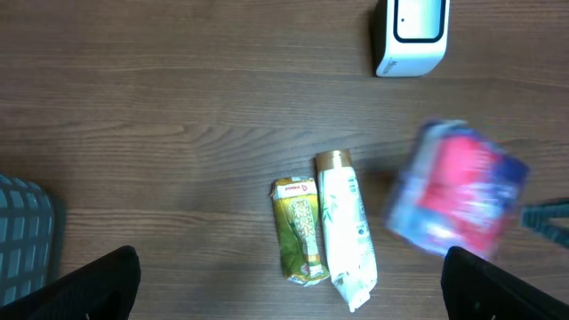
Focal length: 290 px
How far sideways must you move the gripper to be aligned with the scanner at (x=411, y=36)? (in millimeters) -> About 172 mm to the right.
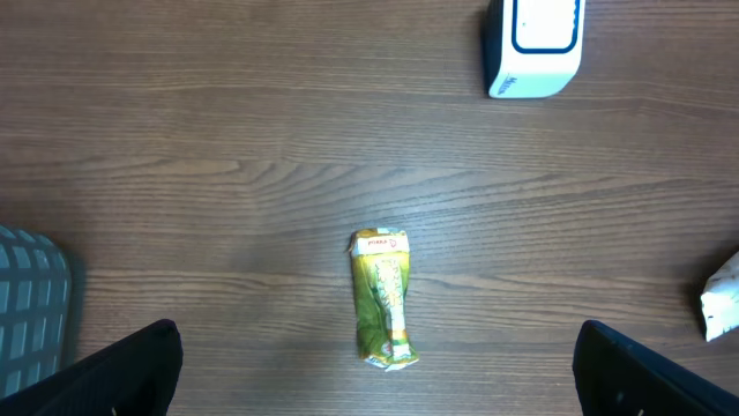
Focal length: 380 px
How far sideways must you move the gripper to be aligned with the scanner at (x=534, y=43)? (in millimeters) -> About 170 mm to the right.
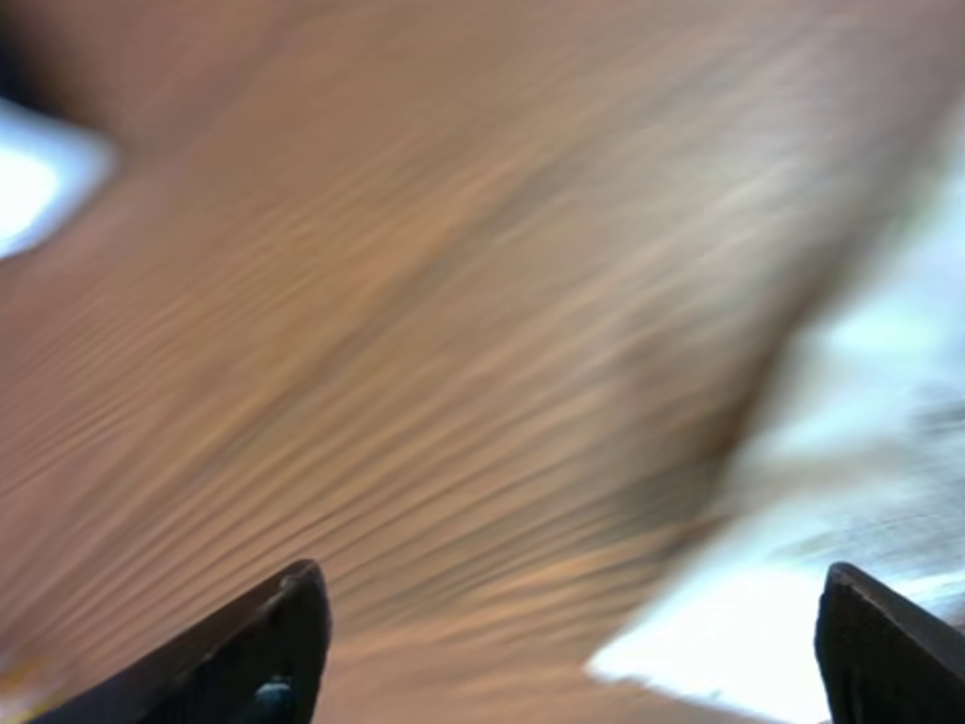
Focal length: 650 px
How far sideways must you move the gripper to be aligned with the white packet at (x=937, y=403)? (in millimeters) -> About 99 mm to the right.
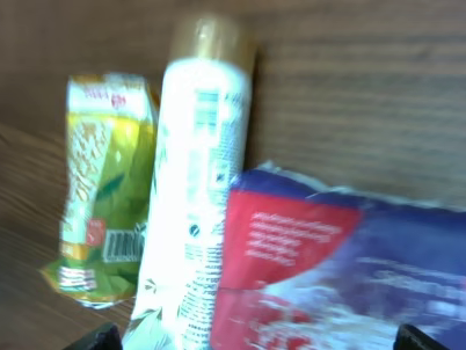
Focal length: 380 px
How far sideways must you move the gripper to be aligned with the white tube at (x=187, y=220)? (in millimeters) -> About 35 mm to the left.
